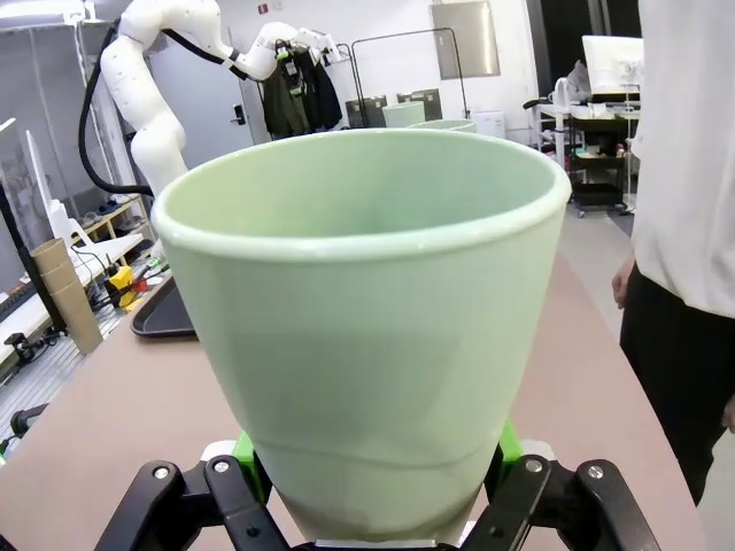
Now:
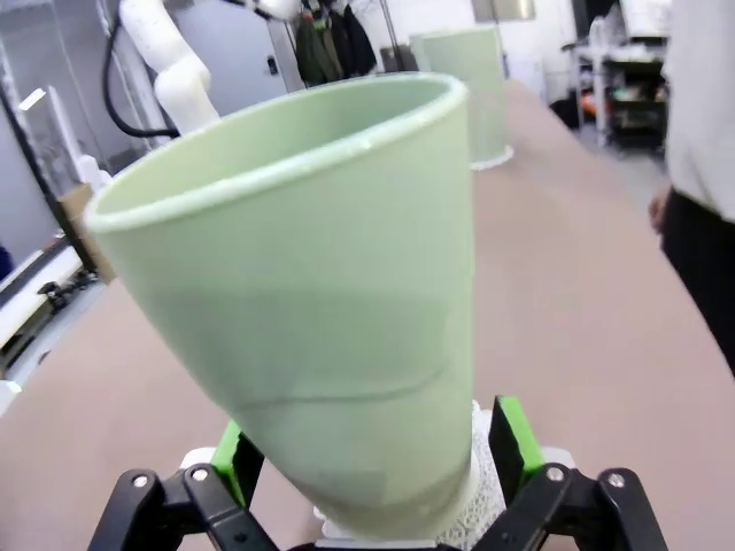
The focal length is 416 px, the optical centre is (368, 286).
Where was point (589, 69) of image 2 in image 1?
[551, 126]
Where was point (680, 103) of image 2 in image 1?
[648, 190]
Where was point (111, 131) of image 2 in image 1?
[80, 172]
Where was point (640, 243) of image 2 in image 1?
[608, 348]
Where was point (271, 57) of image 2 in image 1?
[239, 105]
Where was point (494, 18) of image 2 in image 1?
[459, 75]
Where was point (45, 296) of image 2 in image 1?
[12, 348]
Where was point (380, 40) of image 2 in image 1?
[347, 93]
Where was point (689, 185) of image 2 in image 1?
[653, 269]
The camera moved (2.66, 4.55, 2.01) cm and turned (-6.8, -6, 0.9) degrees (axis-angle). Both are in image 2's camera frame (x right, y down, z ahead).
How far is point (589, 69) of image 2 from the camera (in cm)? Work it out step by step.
In image 1: (551, 126)
Lens distortion: too large to triangulate
Depth ≈ 274.7 cm
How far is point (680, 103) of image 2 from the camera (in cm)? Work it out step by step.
In image 1: (648, 190)
Lens distortion: too large to triangulate
Depth ≈ 40.2 cm
